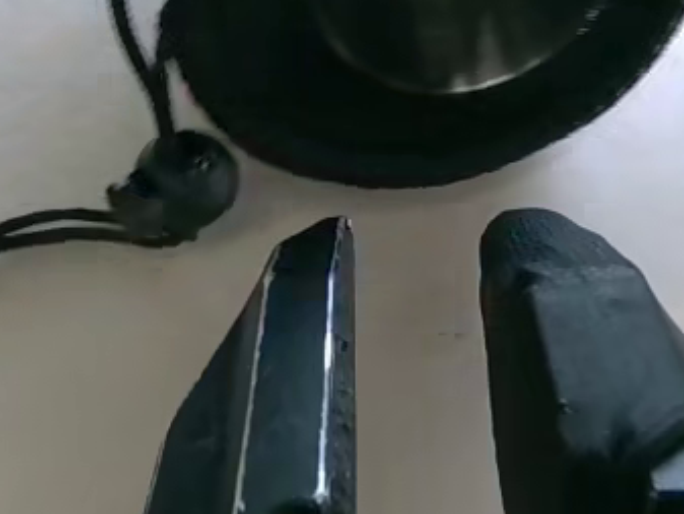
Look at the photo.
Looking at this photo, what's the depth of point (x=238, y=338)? About 2.8in
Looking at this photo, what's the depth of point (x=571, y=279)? About 2.8in
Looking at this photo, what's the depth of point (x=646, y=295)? About 2.7in
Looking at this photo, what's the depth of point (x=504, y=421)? About 3.0in
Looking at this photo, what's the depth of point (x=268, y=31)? About 5.4in
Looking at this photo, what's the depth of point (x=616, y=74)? About 5.1in
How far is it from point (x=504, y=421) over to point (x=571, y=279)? About 0.6in
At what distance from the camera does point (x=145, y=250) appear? About 5.6in
